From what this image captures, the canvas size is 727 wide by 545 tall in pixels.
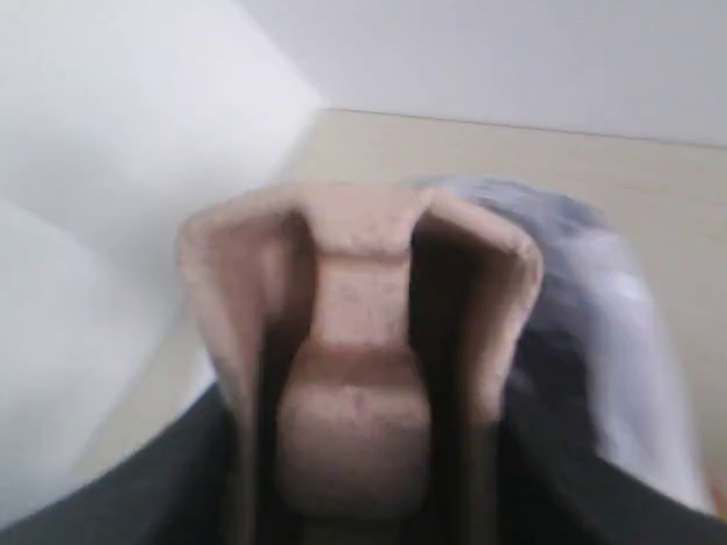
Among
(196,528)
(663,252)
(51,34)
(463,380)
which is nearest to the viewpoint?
(196,528)

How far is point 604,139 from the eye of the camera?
59.0 cm

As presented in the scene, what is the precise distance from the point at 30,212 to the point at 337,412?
2.227 ft

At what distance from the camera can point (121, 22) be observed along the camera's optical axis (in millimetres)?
631

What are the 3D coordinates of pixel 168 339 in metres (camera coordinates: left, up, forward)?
(0.271, -0.093, 0.803)

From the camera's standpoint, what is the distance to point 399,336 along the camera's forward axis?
0.314 feet

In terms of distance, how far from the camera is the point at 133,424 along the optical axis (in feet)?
2.45

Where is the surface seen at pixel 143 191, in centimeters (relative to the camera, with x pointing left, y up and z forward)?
(28.2, 10.3, 72.9)

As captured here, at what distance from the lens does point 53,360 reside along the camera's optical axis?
0.72 m

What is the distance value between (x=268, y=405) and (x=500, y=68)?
1.827 feet

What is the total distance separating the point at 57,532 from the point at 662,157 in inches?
23.22

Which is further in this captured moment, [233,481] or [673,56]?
[673,56]

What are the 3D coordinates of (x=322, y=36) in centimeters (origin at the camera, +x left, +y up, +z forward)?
(5.2, 30.0, 71.7)

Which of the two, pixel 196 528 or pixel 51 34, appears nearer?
pixel 196 528

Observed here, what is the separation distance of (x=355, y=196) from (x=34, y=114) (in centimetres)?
64.2

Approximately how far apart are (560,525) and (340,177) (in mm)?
764

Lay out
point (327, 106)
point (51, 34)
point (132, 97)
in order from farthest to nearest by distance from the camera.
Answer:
point (327, 106), point (132, 97), point (51, 34)

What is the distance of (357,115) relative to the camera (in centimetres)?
86.8

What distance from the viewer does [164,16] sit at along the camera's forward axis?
2.191 ft

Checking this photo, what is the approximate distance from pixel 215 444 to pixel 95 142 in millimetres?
663

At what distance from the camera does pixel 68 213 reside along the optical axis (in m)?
0.67

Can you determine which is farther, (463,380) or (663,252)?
(663,252)

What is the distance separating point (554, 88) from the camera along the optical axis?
0.57m
